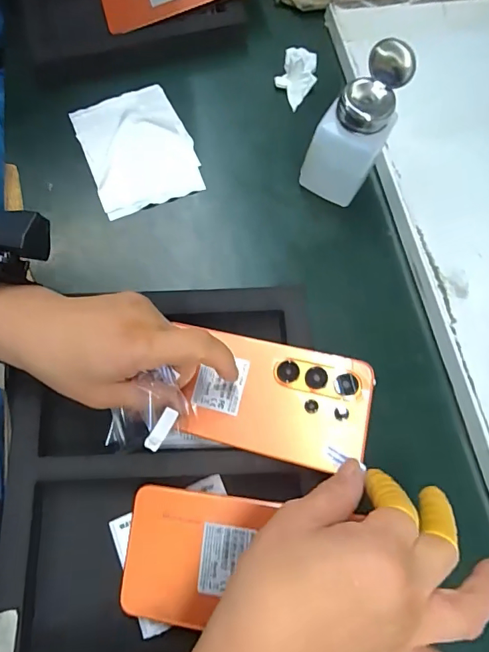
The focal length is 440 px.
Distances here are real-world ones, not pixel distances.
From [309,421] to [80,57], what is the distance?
393mm

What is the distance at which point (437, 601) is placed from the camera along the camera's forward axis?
0.249 metres

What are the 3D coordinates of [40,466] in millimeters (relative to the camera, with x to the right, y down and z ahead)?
(-142, 95, 300)

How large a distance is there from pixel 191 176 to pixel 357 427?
260 mm

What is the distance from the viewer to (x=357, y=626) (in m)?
0.219

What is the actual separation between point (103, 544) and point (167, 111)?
15.02 inches

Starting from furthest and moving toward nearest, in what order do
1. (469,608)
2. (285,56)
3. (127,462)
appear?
(285,56) → (127,462) → (469,608)

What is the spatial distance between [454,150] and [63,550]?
0.459 metres

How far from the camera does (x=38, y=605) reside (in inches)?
11.26

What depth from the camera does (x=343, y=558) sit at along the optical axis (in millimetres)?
224

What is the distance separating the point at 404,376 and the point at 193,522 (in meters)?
0.191

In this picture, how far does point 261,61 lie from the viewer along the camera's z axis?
1.432 ft

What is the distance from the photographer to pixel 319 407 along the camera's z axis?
31.5 centimetres

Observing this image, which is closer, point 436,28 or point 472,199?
point 472,199

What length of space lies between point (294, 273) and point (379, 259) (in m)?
0.072

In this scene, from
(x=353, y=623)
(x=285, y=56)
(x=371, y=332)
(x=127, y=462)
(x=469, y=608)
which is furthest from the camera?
(x=285, y=56)

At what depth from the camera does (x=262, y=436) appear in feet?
1.027

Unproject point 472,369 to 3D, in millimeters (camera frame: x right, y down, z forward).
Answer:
(169, 31, 357)

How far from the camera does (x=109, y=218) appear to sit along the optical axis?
1.279 ft

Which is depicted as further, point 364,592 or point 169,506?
point 169,506

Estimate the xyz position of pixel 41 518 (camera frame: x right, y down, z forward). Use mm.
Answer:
(-140, 129, 301)

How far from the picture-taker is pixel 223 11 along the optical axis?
0.427 meters

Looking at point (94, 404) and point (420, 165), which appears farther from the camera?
point (420, 165)
